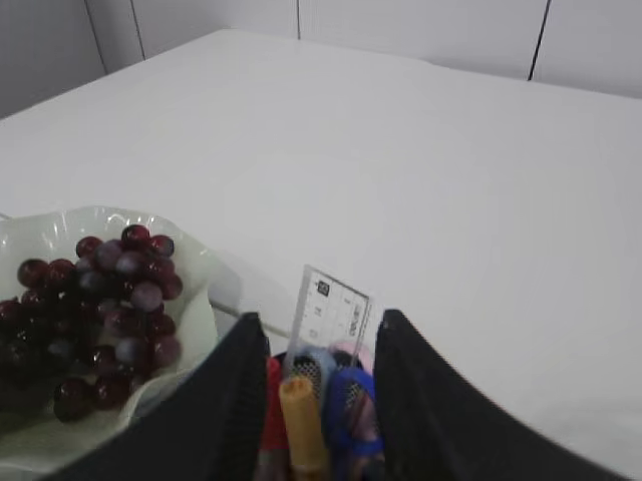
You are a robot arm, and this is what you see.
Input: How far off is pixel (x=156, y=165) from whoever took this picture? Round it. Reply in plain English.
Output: It's roughly 54 cm from the lens.
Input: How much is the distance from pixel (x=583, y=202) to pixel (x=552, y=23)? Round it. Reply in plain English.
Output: Straight line: 35 cm.
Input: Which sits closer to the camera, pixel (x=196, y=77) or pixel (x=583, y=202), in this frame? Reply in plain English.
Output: Pixel (x=583, y=202), I think.
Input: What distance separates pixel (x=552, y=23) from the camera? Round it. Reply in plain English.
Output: 70 cm from the camera.
